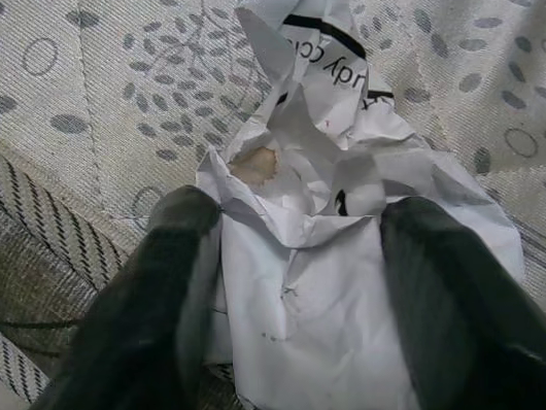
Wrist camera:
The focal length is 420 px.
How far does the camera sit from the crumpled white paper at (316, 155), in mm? 107 mm.
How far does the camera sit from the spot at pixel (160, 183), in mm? 98 mm.
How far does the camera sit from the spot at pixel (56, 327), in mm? 89 mm.
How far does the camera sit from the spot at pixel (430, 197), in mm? 111 mm.
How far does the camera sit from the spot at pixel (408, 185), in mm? 110 mm.
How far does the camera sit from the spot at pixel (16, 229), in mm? 89 mm.
